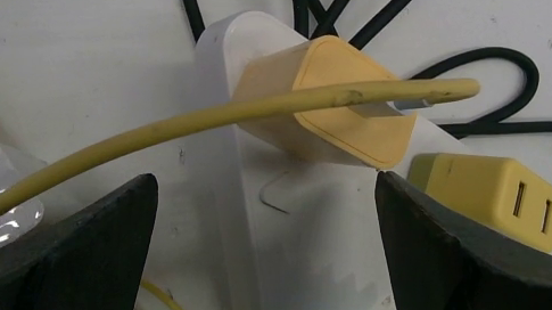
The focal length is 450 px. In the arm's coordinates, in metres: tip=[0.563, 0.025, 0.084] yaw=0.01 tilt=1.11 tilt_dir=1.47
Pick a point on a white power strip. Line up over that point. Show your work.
White power strip: pixel (296, 272)
Spot straight below the gripper: (264, 179)
Error right in the image ≈ 0.015 m
Error up in the image ≈ -0.032 m
Image right, in the arm's axes = (cos(yaw), sin(yaw)) = (cos(0.01), sin(0.01)) = (1.000, 0.010)
Image up, in the arm's axes = (-sin(yaw), cos(yaw)) = (-0.010, 1.000)
Move = error right × image right + error up × image up = 0.015 × (1.000, 0.010) + (-0.032) × (-0.010, 1.000) = (0.015, -0.032) m
Goal = tip + move = (0.563, 0.025) + (0.015, -0.032) = (0.578, -0.007) m
Distance to move = √(0.015² + (-0.032)²) = 0.035 m
Lined up to begin with (within 0.02 m)? 0.035 ≥ 0.02, so no
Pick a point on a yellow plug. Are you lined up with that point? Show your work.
Yellow plug: pixel (355, 133)
Spot straight below the gripper: (264, 179)
Error right in the image ≈ 0.018 m
Error up in the image ≈ 0.010 m
Image right, in the arm's axes = (cos(yaw), sin(yaw)) = (cos(0.01), sin(0.01)) = (1.000, 0.010)
Image up, in the arm's axes = (-sin(yaw), cos(yaw)) = (-0.010, 1.000)
Move = error right × image right + error up × image up = 0.018 × (1.000, 0.010) + 0.010 × (-0.010, 1.000) = (0.018, 0.010) m
Goal = tip + move = (0.563, 0.025) + (0.018, 0.010) = (0.581, 0.035) m
Distance to move = √(0.018² + 0.010²) = 0.021 m
Lined up (within 0.02 m)? 0.021 ≥ 0.02, so no
